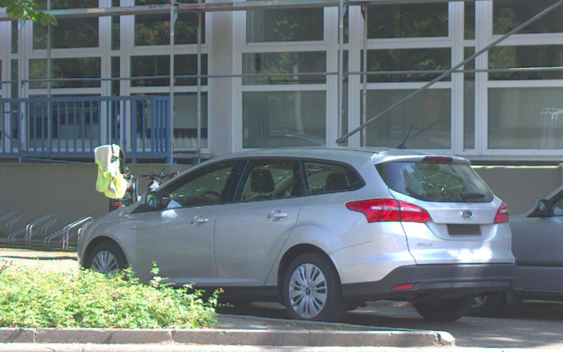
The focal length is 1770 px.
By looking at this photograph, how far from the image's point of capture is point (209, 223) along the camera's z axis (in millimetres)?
15170

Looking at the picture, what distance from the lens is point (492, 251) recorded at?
14244mm

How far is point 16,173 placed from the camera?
24.6m

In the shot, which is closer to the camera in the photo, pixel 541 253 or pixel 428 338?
pixel 428 338

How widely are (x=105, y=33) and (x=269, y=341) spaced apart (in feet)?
60.2

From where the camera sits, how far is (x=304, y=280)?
14397 millimetres

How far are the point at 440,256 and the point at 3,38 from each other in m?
16.2

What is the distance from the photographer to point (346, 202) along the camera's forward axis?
46.3 feet

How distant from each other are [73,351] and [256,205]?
2.67 meters

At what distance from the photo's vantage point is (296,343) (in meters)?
12.8

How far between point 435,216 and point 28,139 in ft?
38.8

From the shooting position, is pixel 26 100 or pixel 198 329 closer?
pixel 198 329

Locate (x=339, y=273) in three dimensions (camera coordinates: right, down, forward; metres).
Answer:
(0.46, 0.77, 14.14)

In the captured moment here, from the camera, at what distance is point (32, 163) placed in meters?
26.5

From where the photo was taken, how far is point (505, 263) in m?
14.2

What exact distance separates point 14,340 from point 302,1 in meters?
11.3

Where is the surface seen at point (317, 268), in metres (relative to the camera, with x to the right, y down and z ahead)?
(0.29, 0.74, 14.23)

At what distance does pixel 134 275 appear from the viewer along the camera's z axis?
13.9 meters

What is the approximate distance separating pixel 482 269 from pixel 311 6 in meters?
10.2

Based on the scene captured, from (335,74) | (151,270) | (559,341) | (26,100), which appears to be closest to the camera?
(559,341)

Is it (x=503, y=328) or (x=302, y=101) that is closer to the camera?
(x=503, y=328)

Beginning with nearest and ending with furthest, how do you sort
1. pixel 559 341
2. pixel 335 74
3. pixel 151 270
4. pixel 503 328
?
1. pixel 559 341
2. pixel 503 328
3. pixel 151 270
4. pixel 335 74

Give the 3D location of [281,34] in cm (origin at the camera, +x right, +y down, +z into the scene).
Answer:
(0, -204, 2576)
